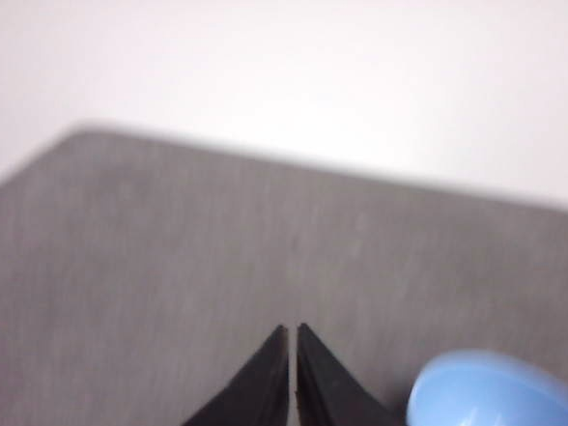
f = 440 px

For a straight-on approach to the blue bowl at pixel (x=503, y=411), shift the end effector six inches to the right and six inches down.
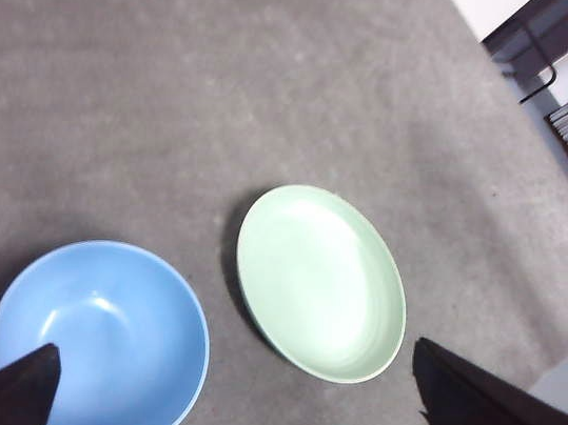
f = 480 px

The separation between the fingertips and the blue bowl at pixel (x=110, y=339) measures ten inches.
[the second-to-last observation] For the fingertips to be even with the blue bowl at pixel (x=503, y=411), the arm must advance six inches.
